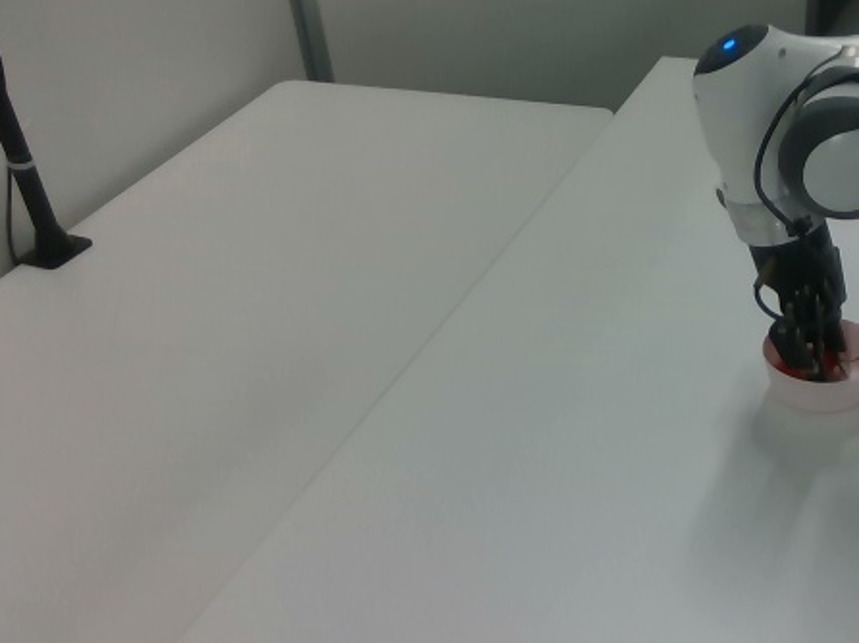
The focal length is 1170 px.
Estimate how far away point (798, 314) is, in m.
1.09
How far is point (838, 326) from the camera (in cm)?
116.9
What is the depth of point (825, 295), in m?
1.13
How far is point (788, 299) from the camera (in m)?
1.09
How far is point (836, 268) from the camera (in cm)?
115.8
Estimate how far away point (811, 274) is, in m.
1.07
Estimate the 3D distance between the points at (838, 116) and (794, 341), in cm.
25.8
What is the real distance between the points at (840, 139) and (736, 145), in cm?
12.9
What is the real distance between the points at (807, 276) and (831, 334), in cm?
12.8
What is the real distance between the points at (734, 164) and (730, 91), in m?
0.07
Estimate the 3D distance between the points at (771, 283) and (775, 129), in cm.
16.0
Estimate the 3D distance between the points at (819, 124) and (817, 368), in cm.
31.3
